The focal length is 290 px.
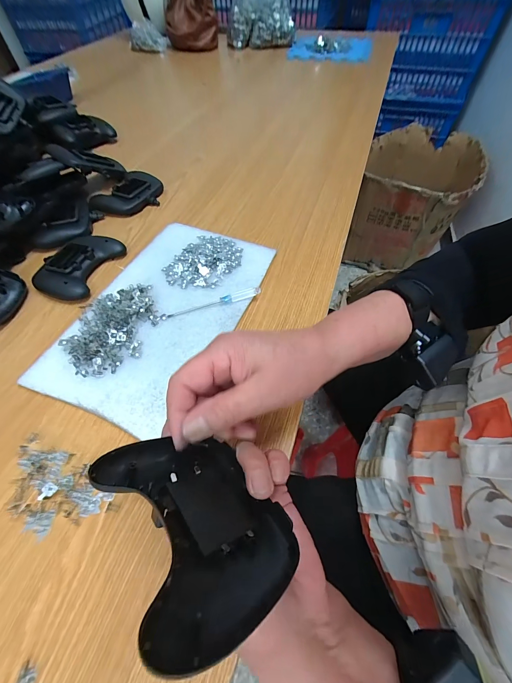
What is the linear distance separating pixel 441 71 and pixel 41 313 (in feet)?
7.257

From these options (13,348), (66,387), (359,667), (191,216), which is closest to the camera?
(359,667)

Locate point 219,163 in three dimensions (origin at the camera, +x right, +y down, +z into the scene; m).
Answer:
(-0.078, -0.381, 0.616)

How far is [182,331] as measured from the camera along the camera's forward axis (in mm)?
347

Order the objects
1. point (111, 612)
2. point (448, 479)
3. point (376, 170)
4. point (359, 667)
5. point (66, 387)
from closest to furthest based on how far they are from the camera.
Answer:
point (359, 667) < point (111, 612) < point (448, 479) < point (66, 387) < point (376, 170)

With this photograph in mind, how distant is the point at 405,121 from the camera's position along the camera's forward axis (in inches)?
65.86

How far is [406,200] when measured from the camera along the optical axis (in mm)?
1163

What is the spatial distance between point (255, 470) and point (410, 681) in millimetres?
144

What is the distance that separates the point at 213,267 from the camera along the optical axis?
0.412 metres

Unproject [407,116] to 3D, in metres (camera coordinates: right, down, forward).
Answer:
(0.870, -1.296, 1.659)

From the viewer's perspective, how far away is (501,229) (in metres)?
0.296

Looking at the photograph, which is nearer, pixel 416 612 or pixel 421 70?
pixel 416 612

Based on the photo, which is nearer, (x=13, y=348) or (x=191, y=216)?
(x=13, y=348)

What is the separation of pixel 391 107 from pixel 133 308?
203.3 cm

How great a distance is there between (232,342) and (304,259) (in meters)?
0.275

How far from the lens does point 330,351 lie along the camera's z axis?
221mm

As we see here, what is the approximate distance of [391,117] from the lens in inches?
65.11

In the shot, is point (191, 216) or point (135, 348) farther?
point (191, 216)

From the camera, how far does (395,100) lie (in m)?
1.629

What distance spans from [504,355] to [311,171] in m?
0.537

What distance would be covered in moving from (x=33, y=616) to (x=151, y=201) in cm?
55.3

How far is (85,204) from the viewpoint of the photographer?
19.81 inches

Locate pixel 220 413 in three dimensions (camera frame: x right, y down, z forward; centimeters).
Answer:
(-2.4, 4.8, 19.1)
